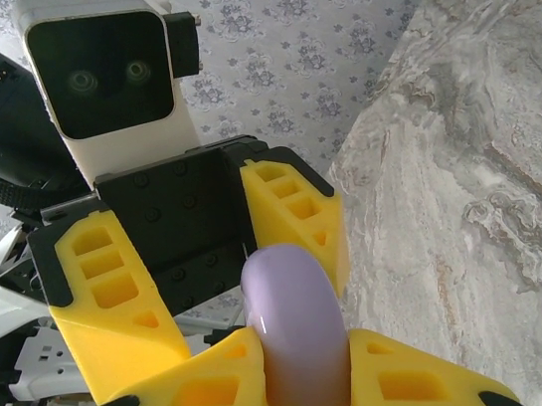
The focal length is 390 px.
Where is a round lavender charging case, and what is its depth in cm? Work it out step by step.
Position in the image: (292, 347)
Edges: (263, 351), (347, 331)
Size in the image = sqrt((347 - 263)^2 + (351 - 331)^2) = 86 px
True size: about 1.8 cm
Depth = focal length * true size / size in the image = 390 * 1.8 / 86 = 8.2 cm
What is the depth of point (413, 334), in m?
0.39
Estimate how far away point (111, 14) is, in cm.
11.9
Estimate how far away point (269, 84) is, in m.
0.63
